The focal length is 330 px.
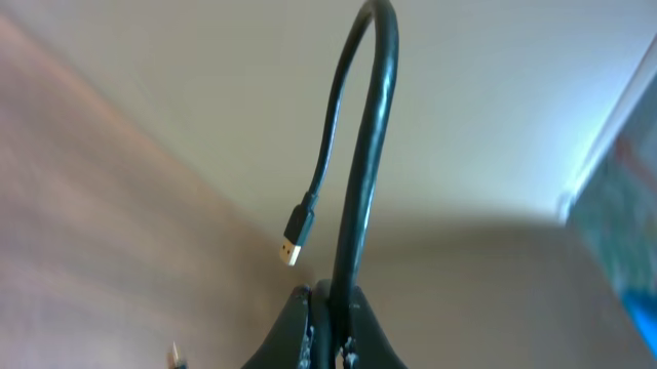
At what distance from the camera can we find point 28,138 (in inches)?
13.41

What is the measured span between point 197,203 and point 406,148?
0.382 m

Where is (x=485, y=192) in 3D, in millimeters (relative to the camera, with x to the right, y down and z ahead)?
(348, 15, 740)

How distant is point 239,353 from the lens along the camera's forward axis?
23.25 inches

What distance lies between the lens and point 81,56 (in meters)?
0.406

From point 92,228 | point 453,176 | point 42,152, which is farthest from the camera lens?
point 453,176

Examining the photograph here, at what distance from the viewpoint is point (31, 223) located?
324mm

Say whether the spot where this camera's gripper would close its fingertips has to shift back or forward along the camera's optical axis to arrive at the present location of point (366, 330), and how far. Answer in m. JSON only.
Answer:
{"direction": "back", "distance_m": 0.028}

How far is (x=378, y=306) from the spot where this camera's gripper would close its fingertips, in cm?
95.2

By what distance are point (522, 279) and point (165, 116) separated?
93.1 centimetres

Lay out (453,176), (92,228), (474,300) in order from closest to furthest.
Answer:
1. (92,228)
2. (453,176)
3. (474,300)

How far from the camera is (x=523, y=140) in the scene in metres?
0.606

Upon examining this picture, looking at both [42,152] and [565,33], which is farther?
[565,33]

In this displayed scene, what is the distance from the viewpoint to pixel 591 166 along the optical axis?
27.41 inches

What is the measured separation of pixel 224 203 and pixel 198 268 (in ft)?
0.515

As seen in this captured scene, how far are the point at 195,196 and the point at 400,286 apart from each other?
0.667 metres

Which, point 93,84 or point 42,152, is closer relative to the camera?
point 42,152

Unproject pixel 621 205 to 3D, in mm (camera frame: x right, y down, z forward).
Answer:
(1920, 133, 2161)

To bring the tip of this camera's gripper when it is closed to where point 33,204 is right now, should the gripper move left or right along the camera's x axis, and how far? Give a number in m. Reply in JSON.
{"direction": "left", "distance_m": 0.296}

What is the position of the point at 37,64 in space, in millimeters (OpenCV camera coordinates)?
(-327, -136, 369)

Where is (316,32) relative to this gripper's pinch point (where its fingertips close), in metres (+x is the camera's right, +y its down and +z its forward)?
(-0.014, -0.220, 0.309)

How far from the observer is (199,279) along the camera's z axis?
0.539 metres

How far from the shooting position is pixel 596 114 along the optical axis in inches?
22.23

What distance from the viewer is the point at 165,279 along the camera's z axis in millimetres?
470

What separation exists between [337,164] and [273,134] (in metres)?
0.138

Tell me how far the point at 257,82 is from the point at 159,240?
0.872ft

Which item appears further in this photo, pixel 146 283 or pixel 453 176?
pixel 453 176
